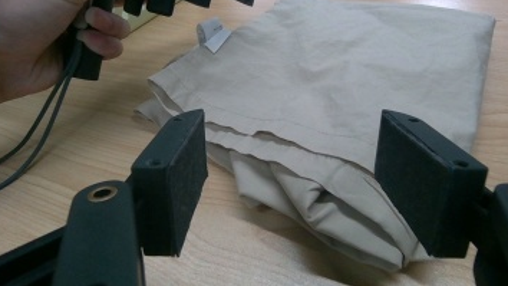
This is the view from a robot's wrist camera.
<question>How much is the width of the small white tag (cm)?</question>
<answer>2.1 cm</answer>
